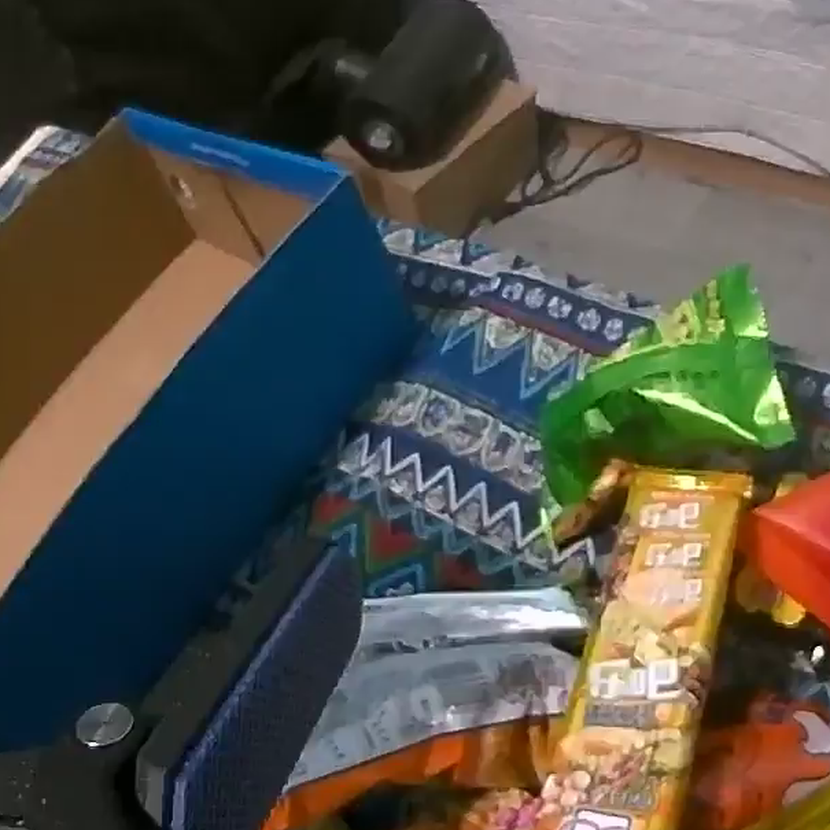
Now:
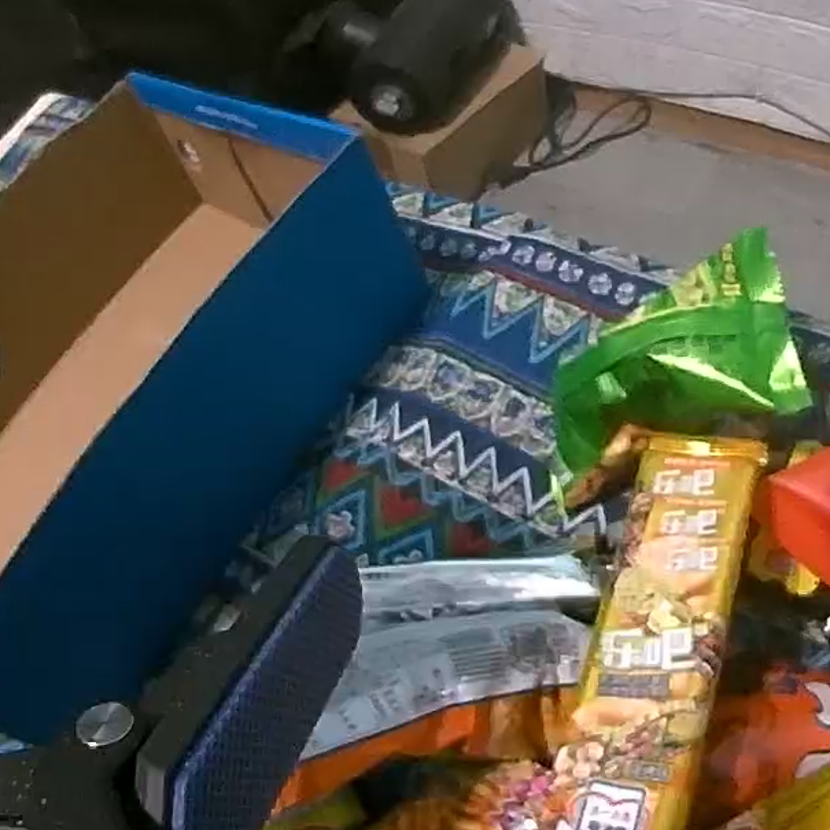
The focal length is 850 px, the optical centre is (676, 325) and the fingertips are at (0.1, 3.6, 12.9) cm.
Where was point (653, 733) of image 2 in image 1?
[639, 762]
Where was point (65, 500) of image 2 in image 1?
[59, 533]
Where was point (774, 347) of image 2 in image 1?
[758, 382]
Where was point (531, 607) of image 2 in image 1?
[520, 638]
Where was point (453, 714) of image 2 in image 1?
[442, 743]
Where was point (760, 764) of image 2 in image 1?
[746, 793]
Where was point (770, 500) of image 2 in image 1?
[755, 532]
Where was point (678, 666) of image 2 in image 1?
[663, 696]
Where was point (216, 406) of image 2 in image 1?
[209, 443]
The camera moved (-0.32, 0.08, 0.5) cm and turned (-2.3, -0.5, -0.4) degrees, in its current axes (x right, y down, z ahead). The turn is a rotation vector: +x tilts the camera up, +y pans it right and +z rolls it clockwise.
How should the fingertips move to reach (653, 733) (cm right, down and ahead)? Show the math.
Match in image 1: (639, 762)
Lens distortion: too large to triangulate
Depth ~ 22.3 cm
Right of the camera ~ -0.6 cm
Down from the camera ~ 11.7 cm
Offset = (right, down, depth) - fingertips = (-0.6, 11.7, 22.3) - (0.1, 3.6, 12.9) = (-0.7, 8.1, 9.4) cm
Between the fingers? no
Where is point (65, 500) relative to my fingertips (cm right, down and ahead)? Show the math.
Match in image 1: (59, 533)
Lens distortion: too large to triangulate
Depth ~ 24.9 cm
Right of the camera ~ -22.6 cm
Down from the camera ~ 6.5 cm
Offset = (right, down, depth) - fingertips = (-22.6, 6.5, 24.9) - (0.1, 3.6, 12.9) = (-22.7, 2.9, 12.0) cm
Between the fingers? no
